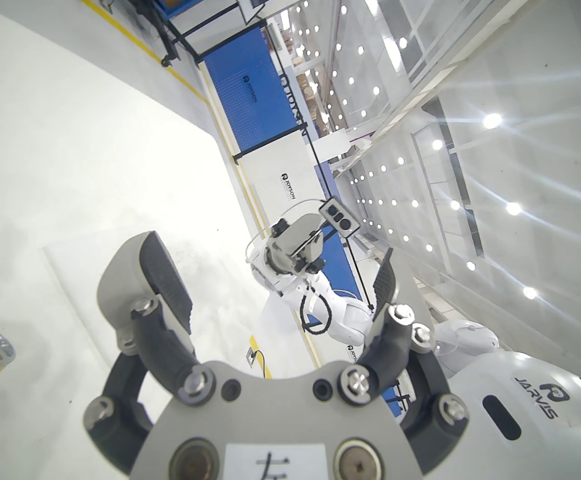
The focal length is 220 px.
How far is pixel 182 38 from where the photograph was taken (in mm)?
2439

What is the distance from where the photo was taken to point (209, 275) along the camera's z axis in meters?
0.449

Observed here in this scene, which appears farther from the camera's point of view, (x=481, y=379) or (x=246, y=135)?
(x=246, y=135)

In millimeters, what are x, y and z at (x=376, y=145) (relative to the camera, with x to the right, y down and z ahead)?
(2806, -2817, 6363)

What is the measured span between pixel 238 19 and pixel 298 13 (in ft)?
13.326

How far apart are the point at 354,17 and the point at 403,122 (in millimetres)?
2668

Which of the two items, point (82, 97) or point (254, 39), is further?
point (254, 39)

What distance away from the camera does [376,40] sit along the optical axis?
4517 millimetres

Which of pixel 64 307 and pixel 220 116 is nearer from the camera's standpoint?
pixel 64 307

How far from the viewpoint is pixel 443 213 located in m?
5.204

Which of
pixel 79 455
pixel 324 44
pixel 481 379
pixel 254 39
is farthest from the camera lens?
pixel 324 44

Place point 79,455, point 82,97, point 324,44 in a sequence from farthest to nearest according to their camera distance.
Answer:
point 324,44, point 82,97, point 79,455

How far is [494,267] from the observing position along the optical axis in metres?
4.450

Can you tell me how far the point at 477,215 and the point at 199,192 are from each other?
5846 mm

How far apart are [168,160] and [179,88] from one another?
7.944 ft

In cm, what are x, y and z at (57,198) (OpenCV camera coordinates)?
(-24.1, -4.4, 21.7)

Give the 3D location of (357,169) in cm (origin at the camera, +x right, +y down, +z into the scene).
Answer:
(250.1, -231.8, 711.7)

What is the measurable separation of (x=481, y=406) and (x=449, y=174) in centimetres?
578.4

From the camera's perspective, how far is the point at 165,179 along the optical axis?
16.17 inches

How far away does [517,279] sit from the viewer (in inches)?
156.34

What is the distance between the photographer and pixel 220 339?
0.415m

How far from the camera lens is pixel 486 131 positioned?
3561mm

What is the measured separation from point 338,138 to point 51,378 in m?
6.136
